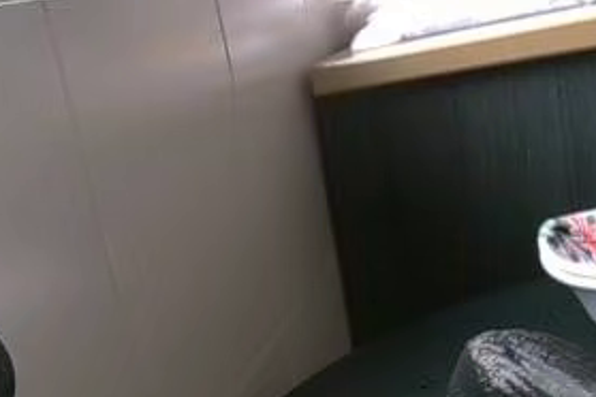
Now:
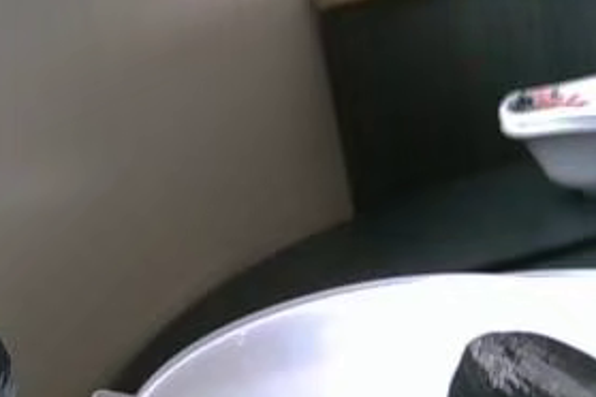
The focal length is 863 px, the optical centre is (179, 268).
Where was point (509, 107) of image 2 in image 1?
[547, 239]
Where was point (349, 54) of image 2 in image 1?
[344, 143]
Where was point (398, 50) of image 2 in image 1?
[399, 142]
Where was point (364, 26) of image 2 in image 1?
[362, 115]
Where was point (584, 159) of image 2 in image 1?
out of view
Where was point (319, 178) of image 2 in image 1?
[314, 281]
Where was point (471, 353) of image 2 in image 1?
on the gripper
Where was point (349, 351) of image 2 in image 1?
out of view
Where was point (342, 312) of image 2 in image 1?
out of view
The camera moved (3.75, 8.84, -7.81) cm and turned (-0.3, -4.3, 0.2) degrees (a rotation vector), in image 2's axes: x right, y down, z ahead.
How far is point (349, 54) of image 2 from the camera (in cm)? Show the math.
Match in image 1: (344, 143)
Lens distortion: small
With the camera's turn undone = (344, 143) rotated by (0.3, 4.3, -0.2) degrees = (412, 135)
Shift in y = 135 - 54 = 81 px
Pixels from centre = 135 - 268 = -133 px
Depth = (focal length * move down - pixels from centre * move ahead) / shift = (863 * 8.84 - (-133) * (-7.81)) / 81 = (7628.92 - 1038.73) / 81 = 6590.19 / 81 = 81.4 cm
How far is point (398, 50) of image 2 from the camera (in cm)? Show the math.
Match in image 1: (399, 142)
Lens distortion: small
With the camera's turn undone = (399, 142) rotated by (0.3, 4.3, -0.2) degrees = (469, 134)
Shift in y = 134 - 50 = 84 px
Pixels from centre = 134 - 268 = -134 px
Depth = (focal length * move down - pixels from centre * move ahead) / shift = (863 * 8.84 - (-134) * (-7.81)) / 84 = (7628.92 - 1046.54) / 84 = 6582.38 / 84 = 78.4 cm
